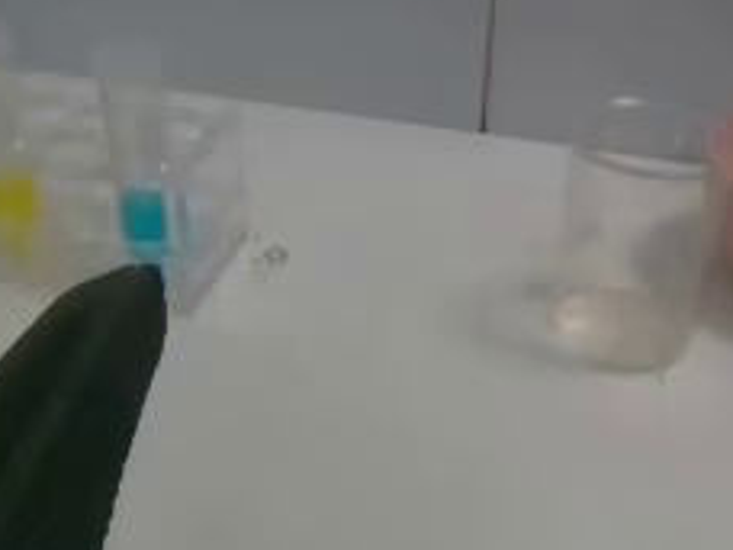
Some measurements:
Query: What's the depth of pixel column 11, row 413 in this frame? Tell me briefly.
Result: About 10cm.
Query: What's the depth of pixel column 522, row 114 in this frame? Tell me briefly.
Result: About 69cm.
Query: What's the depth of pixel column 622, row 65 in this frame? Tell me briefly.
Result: About 66cm.
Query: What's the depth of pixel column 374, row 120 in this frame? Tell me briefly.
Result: About 71cm.
